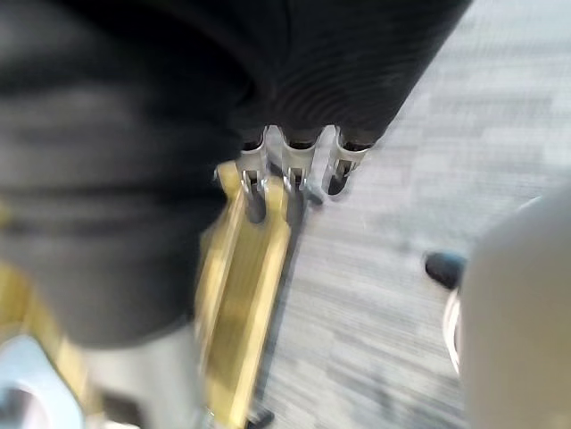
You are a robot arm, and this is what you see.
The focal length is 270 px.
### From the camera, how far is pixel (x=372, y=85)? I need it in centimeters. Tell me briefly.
The z-distance from the camera to pixel (x=372, y=85) is 6.5 cm.

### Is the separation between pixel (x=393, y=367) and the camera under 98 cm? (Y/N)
Y

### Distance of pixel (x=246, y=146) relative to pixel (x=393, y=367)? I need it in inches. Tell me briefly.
The distance of pixel (x=393, y=367) from pixel (x=246, y=146) is about 23.2 in.

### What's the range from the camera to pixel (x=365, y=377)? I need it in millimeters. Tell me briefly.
Looking through the camera, pixel (x=365, y=377) is about 568 mm away.

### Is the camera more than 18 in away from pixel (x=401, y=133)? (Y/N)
Y

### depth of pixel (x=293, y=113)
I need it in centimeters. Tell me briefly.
Pixel (x=293, y=113) appears at a camera distance of 7.3 cm.

